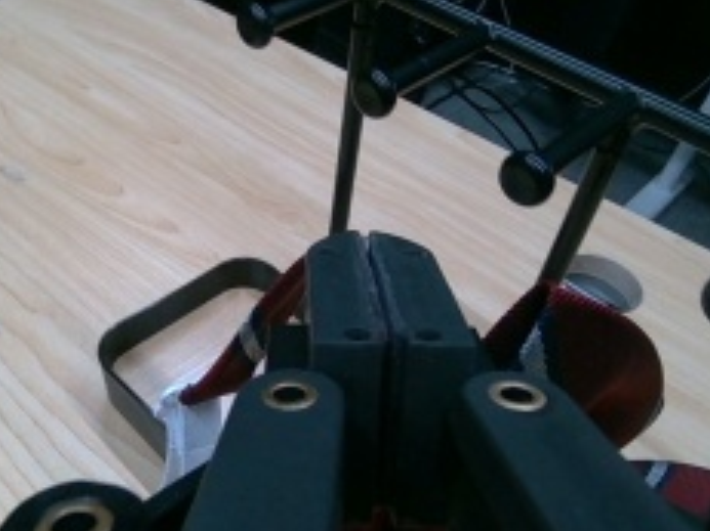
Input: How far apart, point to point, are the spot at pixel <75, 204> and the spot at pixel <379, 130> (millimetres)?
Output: 225mm
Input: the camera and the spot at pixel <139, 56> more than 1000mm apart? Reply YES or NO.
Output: NO
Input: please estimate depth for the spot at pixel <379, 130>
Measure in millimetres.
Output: 502mm
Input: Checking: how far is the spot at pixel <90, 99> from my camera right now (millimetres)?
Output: 479mm
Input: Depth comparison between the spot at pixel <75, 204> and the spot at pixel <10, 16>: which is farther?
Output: the spot at pixel <10, 16>
